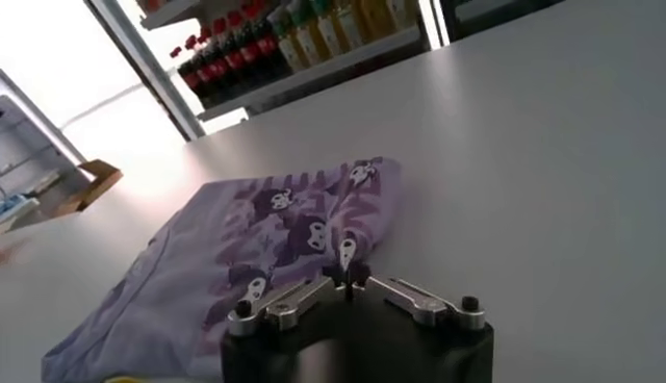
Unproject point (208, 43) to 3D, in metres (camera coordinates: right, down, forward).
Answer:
(-0.450, -0.536, 1.207)

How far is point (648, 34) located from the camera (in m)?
0.317

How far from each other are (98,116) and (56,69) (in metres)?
0.358

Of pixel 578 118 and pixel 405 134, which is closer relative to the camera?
pixel 578 118

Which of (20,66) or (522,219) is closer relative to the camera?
(522,219)

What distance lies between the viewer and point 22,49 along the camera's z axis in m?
2.251

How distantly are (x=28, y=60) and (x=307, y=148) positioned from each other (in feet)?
9.380

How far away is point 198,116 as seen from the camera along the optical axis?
4.488 ft

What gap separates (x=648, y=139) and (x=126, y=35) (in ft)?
7.816

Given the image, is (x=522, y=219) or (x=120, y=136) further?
(x=120, y=136)

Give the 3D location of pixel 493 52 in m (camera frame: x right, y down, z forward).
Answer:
(0.198, -0.181, 0.433)

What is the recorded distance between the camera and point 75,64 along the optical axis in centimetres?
222.0

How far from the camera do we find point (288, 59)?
44.69 inches

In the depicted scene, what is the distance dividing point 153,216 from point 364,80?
389mm

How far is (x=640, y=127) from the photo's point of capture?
23.8 cm

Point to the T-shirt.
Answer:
(271, 239)

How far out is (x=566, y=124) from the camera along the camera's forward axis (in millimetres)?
273

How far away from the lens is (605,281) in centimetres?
17.2
